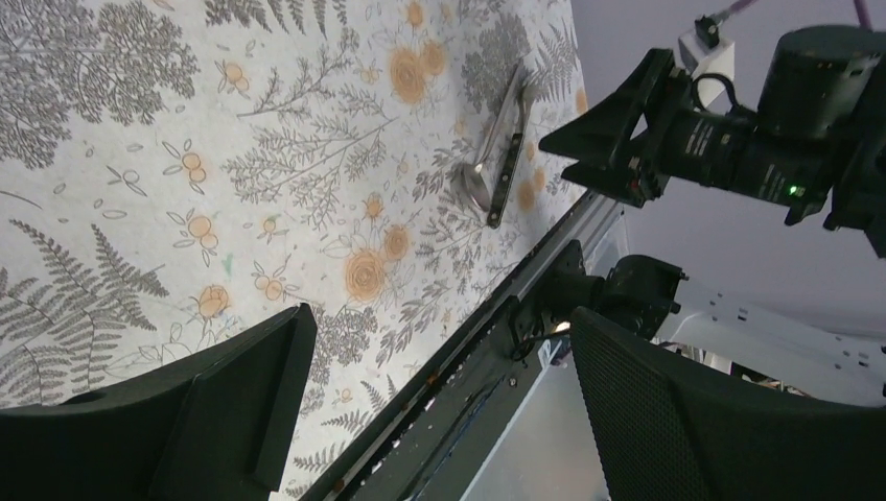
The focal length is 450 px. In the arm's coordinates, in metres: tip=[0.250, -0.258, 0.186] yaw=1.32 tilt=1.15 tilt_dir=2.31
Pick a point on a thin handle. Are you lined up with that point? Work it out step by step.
Thin handle: pixel (506, 176)
Going straight down, the gripper lands at: (207, 285)
Error right in the picture ≈ 0.306 m
Error up in the picture ≈ 0.102 m
Picture right, in the arm's axes = (cos(yaw), sin(yaw)) = (cos(1.32), sin(1.32)) = (0.248, 0.969)
Picture up, in the arm's axes = (-sin(yaw), cos(yaw)) = (-0.969, 0.248)
Move = error right × picture right + error up × picture up = 0.306 × (0.248, 0.969) + 0.102 × (-0.969, 0.248) = (-0.023, 0.322) m
Target = tip + move = (0.250, -0.258) + (-0.023, 0.322) = (0.227, 0.064) m
Length of the move = √((-0.023)² + 0.322²) = 0.323 m
Lined up (within 0.02 m)? 0.323 ≥ 0.02, so no
